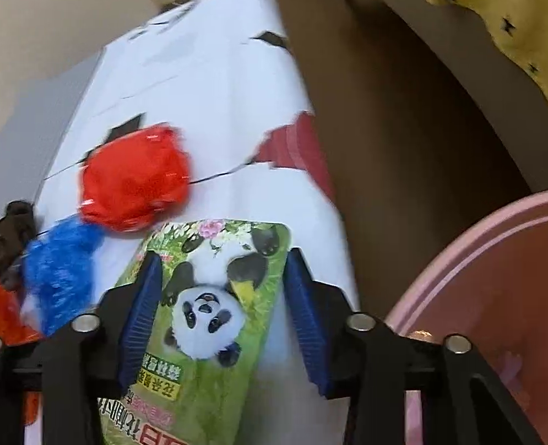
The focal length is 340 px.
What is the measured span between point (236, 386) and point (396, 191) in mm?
503

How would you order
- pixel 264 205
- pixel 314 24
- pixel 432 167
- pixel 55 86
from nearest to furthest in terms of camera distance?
pixel 264 205
pixel 55 86
pixel 432 167
pixel 314 24

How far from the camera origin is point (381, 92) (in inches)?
26.21

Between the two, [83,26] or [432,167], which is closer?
[432,167]

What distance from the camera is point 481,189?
485mm

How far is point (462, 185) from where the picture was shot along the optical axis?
0.50 metres

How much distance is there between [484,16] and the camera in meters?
0.24

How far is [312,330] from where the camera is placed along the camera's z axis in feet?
0.29

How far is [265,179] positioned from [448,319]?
0.451 feet

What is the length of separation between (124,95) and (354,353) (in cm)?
30.5

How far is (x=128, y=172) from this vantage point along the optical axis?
6.79 inches

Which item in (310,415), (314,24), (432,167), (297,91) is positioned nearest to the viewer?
(310,415)

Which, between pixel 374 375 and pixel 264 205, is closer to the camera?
pixel 374 375

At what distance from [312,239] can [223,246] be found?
3.7cm

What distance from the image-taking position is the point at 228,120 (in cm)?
20.5

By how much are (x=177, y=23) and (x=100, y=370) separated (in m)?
0.40

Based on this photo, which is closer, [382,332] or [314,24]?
[382,332]

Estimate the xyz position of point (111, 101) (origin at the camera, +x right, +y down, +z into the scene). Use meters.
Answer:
(-0.159, -0.118, 0.292)

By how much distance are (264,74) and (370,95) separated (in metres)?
0.53

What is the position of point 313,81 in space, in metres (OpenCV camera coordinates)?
(0.101, -0.330, 0.755)

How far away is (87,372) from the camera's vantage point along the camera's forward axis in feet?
0.20

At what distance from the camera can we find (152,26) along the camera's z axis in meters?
0.37

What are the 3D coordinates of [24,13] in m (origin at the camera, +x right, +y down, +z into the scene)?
(-0.528, -0.441, 0.475)
